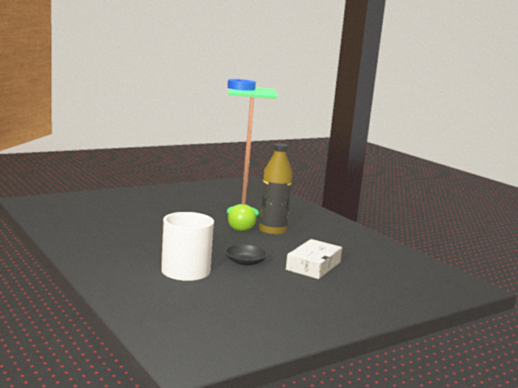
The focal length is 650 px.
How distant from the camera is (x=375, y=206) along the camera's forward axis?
4.912 metres

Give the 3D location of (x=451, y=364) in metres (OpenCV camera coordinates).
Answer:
(0.803, 0.715, 2.717)

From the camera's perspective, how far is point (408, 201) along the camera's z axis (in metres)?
5.123

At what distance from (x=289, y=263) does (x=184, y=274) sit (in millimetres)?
211

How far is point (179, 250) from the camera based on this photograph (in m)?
1.158

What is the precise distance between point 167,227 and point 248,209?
306 millimetres

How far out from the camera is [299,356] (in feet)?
3.108

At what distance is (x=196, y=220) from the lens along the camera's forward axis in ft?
4.040

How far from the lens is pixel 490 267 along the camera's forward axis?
3870mm

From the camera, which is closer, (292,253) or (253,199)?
(292,253)

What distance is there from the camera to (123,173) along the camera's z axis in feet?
17.153

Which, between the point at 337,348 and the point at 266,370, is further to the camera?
the point at 337,348

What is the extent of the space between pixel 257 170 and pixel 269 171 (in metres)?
4.288

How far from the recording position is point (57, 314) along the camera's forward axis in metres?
2.858

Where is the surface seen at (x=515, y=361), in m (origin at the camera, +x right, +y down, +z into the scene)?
(1.103, 0.721, 2.789)

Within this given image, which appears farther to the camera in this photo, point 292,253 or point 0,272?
point 0,272

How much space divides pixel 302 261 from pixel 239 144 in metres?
5.527
